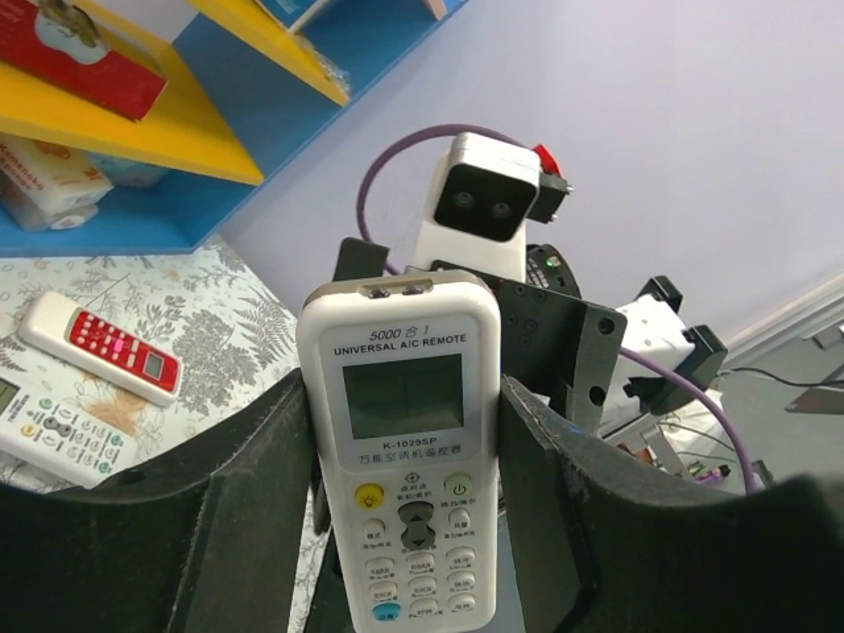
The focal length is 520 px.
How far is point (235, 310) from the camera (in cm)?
64.8
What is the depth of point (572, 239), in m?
0.755
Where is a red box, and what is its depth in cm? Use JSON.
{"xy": [50, 38], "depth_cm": 34.0}
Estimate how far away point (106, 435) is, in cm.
37.5
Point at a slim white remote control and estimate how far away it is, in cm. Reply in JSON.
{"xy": [54, 435], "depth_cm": 34.3}
